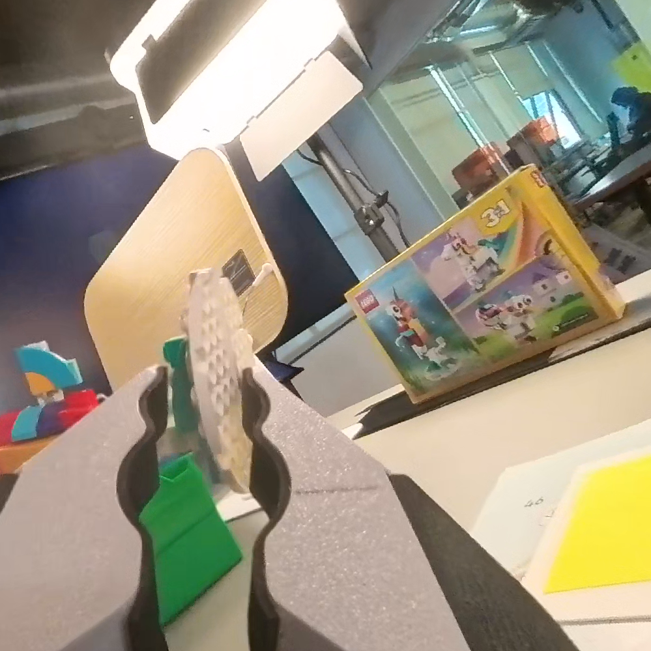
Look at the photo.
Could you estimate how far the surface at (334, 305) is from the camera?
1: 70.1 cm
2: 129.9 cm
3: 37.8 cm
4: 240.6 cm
4
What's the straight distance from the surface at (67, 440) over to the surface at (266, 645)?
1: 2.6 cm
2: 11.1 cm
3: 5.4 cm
3
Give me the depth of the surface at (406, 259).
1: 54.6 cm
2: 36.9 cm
1
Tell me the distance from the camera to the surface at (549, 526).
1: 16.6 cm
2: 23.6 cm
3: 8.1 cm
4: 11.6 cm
2
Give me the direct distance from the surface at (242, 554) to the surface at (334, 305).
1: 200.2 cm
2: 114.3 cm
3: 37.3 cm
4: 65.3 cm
1
